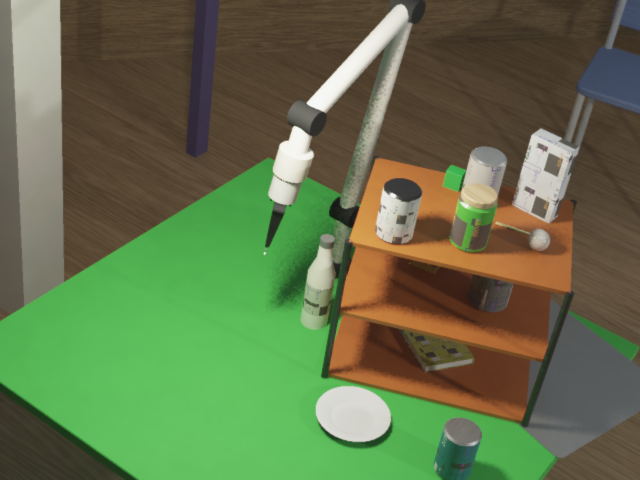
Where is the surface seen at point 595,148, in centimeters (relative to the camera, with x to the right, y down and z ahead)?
(113.0, -37.5, 443.3)

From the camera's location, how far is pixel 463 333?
2.160 m

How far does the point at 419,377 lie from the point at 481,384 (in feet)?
0.440

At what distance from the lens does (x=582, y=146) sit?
14.541 ft

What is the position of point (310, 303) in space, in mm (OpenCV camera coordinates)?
(-21, 138, 2353)

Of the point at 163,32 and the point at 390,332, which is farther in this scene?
the point at 163,32

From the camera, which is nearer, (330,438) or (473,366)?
(330,438)

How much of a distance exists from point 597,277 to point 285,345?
172.4 centimetres

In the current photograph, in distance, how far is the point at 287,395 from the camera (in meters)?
2.218

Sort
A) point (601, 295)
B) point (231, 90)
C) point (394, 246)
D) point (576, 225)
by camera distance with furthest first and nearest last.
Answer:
point (231, 90), point (576, 225), point (601, 295), point (394, 246)

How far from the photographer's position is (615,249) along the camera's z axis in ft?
12.690

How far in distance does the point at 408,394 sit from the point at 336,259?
0.416 metres

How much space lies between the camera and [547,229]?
7.164 ft

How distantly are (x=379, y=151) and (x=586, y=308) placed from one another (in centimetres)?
106.5

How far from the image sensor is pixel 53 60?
9.067ft

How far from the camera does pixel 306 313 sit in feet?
7.793

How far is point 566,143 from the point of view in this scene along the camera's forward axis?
2.127 meters
